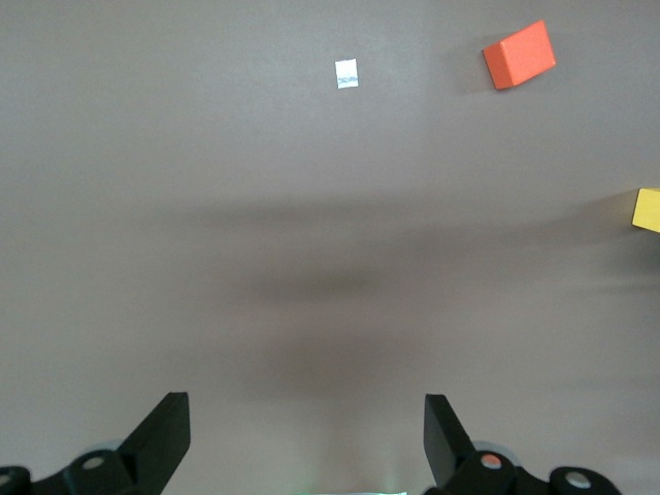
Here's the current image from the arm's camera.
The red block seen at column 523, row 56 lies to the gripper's right.
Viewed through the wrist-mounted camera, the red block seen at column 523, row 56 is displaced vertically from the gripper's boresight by 24.8 cm up.
